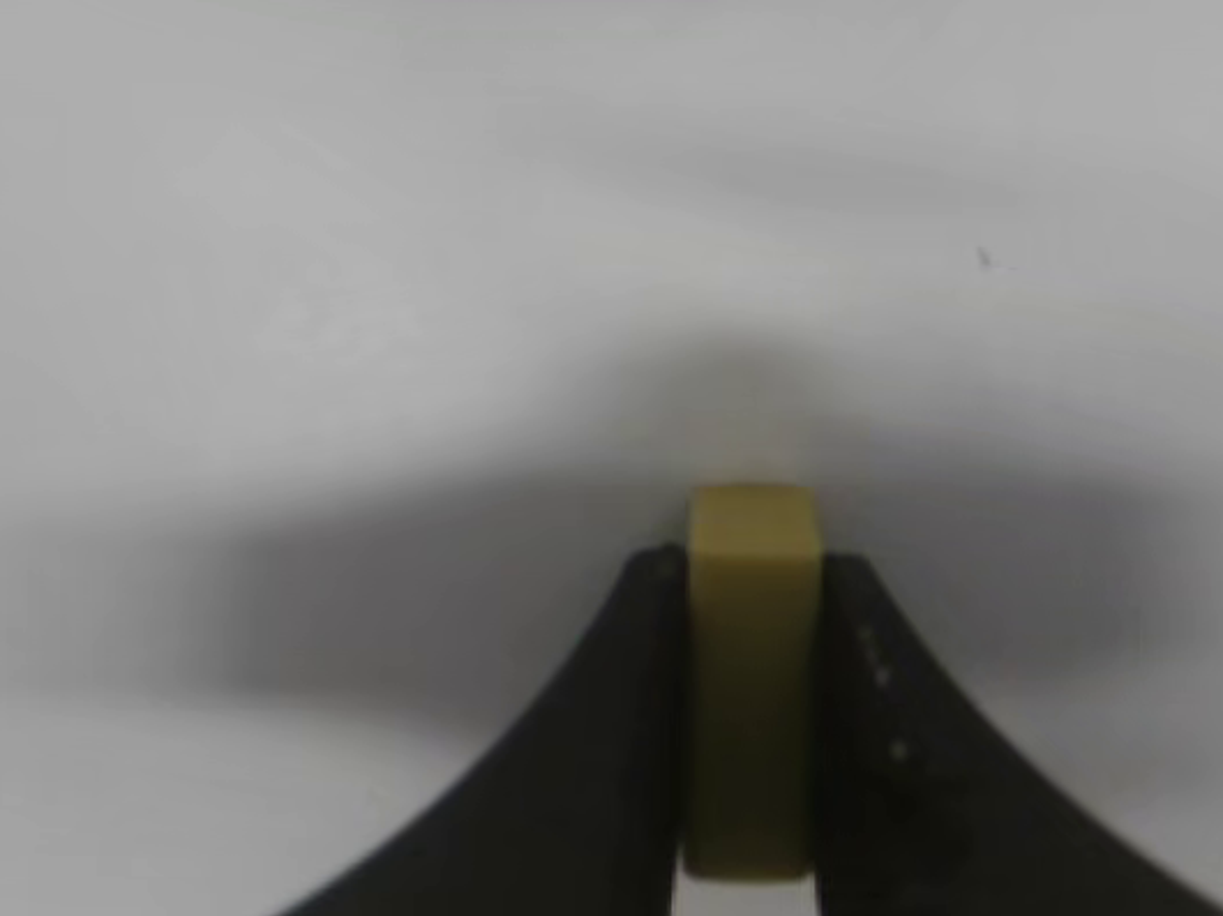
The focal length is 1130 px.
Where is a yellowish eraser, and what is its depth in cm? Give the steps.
Pixel: (746, 709)
Edge pixels: (752, 882), (755, 485)
Apparent size = √((755 - 752)² + (882 - 485)²) = 397 px
True size ≈ 3.7 cm
Depth = focal length · true size / apparent size = 1130 · 3.7 / 397 = 10.5 cm
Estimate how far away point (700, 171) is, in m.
0.12
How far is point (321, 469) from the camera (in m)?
0.12
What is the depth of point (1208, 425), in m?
0.12
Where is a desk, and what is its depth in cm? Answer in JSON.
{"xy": [723, 100], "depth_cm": 11.6}
